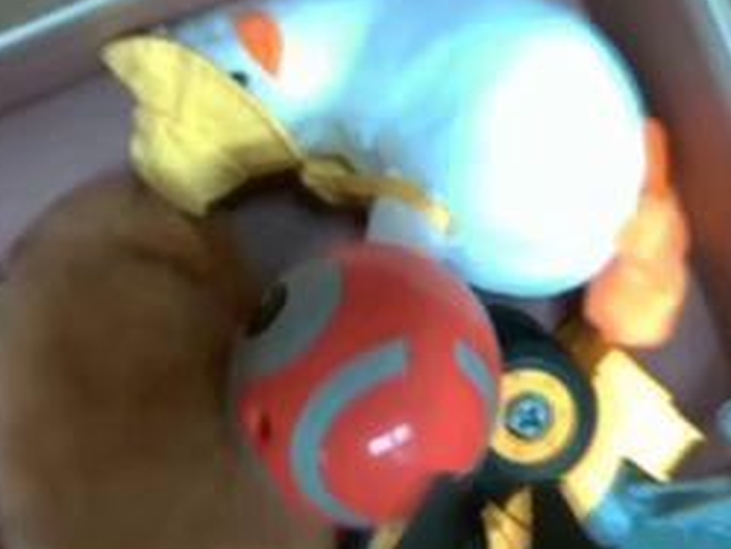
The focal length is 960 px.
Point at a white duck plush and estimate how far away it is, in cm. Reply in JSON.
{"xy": [427, 74], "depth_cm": 22.1}
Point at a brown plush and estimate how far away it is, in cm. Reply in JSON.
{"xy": [159, 547], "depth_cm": 19.8}
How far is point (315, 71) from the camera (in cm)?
23.0
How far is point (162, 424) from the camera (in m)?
0.199
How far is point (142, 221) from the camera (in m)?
0.220
